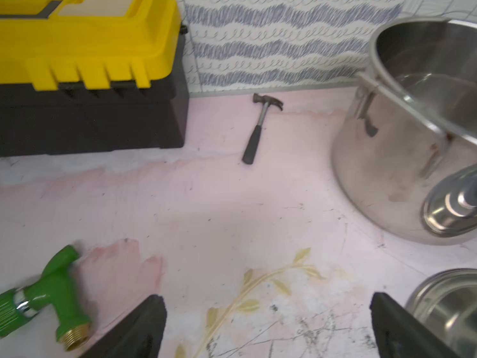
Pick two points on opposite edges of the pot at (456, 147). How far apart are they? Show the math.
Real size ≈ 29.2 cm
Edge pixels: (455, 20), (455, 243)
Size in the image = 243 - 20 = 223 px
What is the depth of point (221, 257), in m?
0.278
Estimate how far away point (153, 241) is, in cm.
28.3
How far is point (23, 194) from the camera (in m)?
0.308
